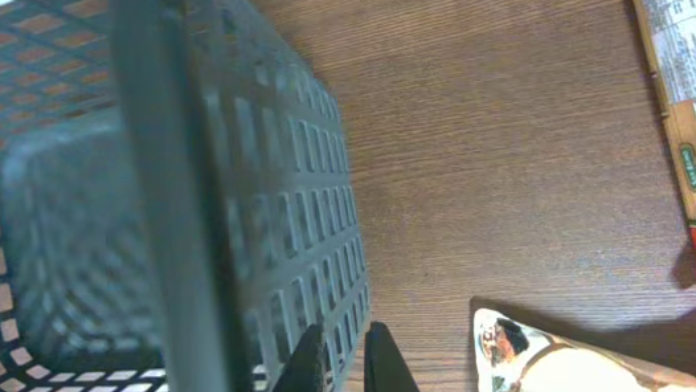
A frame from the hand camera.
Q: If I'm looking through this camera, how far away is the spot at pixel (33, 295)? Reply in plain English.
A: 0.435m, roughly.
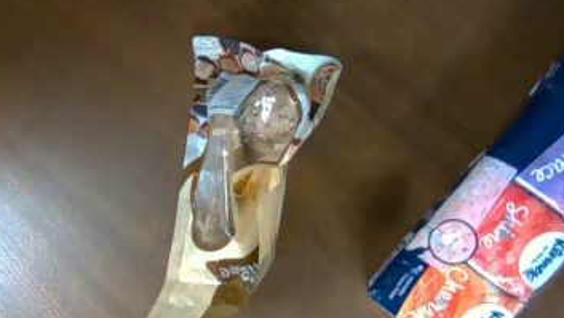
Q: If I'm looking through this camera, how far away is the snack packet near (237, 187)? Reply in plain English.
A: 0.348m, roughly.
